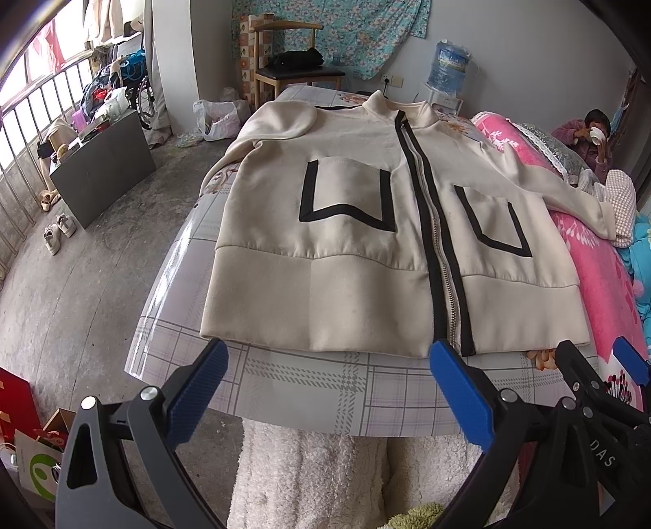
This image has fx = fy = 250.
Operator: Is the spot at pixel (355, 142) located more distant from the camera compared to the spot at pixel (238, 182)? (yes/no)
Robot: yes
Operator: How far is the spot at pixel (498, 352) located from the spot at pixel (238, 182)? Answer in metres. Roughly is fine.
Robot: about 0.34 m
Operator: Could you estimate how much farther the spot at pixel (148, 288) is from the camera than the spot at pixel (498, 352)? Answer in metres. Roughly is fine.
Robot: about 0.52 m
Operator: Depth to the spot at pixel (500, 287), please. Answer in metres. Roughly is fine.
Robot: about 0.23 m
